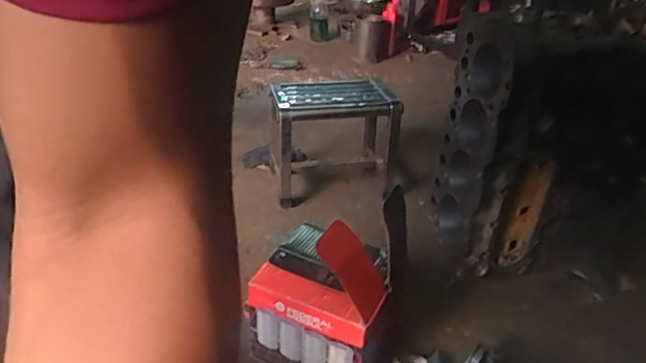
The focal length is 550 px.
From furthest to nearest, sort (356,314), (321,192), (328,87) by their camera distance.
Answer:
(321,192) > (328,87) > (356,314)

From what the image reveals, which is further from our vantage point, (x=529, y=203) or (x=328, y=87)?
(x=328, y=87)

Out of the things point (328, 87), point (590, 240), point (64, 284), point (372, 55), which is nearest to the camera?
point (64, 284)

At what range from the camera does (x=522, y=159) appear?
1.019 metres

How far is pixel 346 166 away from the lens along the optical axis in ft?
4.813

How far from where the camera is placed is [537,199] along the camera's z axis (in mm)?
1008

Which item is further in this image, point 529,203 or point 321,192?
point 321,192

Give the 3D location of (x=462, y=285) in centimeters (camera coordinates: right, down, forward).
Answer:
(28.2, 21.0, 110.5)

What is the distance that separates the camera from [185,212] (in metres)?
0.191

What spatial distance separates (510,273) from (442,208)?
19.1 centimetres

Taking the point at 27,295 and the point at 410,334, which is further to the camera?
the point at 410,334

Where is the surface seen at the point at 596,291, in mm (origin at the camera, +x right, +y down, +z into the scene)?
(532, 213, 1061)

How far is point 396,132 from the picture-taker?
1.360 metres

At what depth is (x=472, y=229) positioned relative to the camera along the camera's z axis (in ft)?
3.579

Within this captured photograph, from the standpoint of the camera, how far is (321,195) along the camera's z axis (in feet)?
4.937

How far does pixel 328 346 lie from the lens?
2.694 feet

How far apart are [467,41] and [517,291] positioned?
507mm

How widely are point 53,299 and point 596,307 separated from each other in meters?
1.094

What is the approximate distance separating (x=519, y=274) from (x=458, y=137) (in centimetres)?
29.8

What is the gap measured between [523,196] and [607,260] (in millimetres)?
235

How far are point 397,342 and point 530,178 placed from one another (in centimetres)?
39.8

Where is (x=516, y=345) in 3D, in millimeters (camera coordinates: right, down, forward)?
(348, 294, 982)

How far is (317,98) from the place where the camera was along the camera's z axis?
4.375 ft
